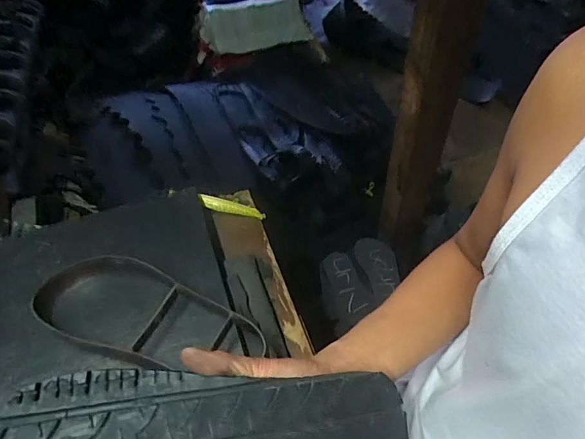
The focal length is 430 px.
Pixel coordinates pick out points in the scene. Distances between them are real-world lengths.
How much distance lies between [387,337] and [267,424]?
13.8 cm

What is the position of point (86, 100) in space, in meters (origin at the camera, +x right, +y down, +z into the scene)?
(-0.748, -0.429, 1.740)

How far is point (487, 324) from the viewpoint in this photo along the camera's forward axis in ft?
0.89

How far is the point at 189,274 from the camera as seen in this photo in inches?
23.18

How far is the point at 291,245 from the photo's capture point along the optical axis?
1.65 m

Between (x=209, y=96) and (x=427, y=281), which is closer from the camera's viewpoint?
(x=427, y=281)

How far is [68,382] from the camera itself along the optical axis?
292 millimetres

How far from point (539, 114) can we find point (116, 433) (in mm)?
335

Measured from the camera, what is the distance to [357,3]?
2.29 meters

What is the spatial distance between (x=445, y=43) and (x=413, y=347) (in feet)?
2.31

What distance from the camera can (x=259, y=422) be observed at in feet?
0.98

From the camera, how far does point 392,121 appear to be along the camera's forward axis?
1.76 m

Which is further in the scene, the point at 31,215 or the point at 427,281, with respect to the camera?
the point at 31,215

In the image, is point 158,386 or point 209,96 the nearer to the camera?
point 158,386

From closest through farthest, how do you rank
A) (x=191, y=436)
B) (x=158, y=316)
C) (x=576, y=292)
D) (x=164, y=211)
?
(x=576, y=292) < (x=191, y=436) < (x=158, y=316) < (x=164, y=211)

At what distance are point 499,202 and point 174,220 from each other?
1.482ft

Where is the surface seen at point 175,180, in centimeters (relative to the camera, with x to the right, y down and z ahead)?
(-38.9, -12.5, 154.1)

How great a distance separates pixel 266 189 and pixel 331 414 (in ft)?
4.11

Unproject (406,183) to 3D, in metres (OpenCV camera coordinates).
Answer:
(0.302, -0.092, 1.107)

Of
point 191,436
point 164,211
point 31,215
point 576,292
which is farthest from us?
point 31,215

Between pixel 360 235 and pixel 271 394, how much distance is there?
1.52m

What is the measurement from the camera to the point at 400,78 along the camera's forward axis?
6.943 ft

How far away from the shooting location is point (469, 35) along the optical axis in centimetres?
89.2
